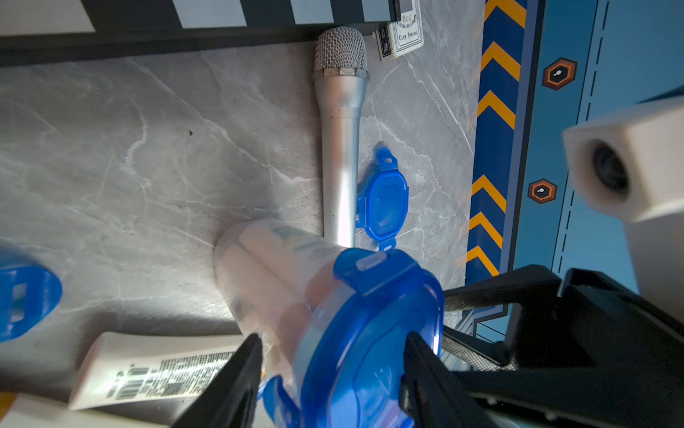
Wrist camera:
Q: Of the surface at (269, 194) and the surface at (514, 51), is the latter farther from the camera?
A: Yes
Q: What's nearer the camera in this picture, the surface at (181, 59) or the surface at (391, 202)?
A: The surface at (181, 59)
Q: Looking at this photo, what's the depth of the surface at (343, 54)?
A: 18.5 cm
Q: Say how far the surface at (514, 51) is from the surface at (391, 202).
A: 41.3 cm
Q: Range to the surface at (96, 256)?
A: 14.2 cm
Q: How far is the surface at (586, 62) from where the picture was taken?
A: 39.5 cm
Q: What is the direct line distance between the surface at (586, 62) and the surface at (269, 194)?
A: 55.2 cm
